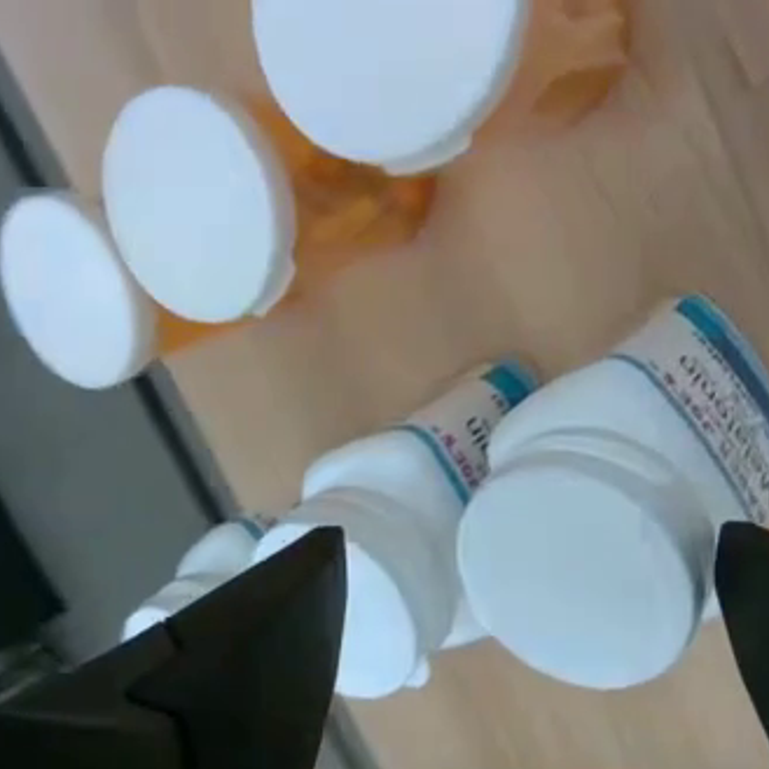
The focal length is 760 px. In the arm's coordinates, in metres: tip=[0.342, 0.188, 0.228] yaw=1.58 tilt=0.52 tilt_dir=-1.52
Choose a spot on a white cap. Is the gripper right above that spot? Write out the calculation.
White cap: at (197, 188)
Where the gripper would land: (561, 527)
Gap right in the picture ≈ -0.082 m
Gap up in the picture ≈ 0.049 m
Picture right, in the arm's axes = (cos(yaw), sin(yaw)) = (cos(1.58), sin(1.58)) = (-0.009, 1.000)
Picture up, in the arm's axes = (-sin(yaw), cos(yaw)) = (-1.000, -0.009)
Move = gap right × picture right + gap up × picture up = -0.082 × (-0.009, 1.000) + 0.049 × (-1.000, -0.009) = (-0.048, -0.082) m
Target = tip + move = (0.342, 0.188) + (-0.048, -0.082) = (0.294, 0.106) m
Length of the move = √((-0.048)² + (-0.082)²) = 0.095 m
Lined up (within 0.02 m)? 0.095 ≥ 0.02, so no
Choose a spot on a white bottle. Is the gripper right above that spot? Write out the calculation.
White bottle: at (585, 594)
Where the gripper would land: (561, 527)
Gap right in the picture ≈ 0.005 m
Gap up in the picture ≈ -0.010 m
Picture right, in the arm's axes = (cos(yaw), sin(yaw)) = (cos(1.58), sin(1.58)) = (-0.009, 1.000)
Picture up, in the arm's axes = (-sin(yaw), cos(yaw)) = (-1.000, -0.009)
Move = gap right × picture right + gap up × picture up = 0.005 × (-0.009, 1.000) + (-0.010) × (-1.000, -0.009) = (0.010, 0.005) m
Target = tip + move = (0.342, 0.188) + (0.010, 0.005) = (0.352, 0.193) m
Length of the move = √(0.010² + 0.005²) = 0.011 m
Lined up (within 0.02 m)? 0.011 < 0.02, so yes
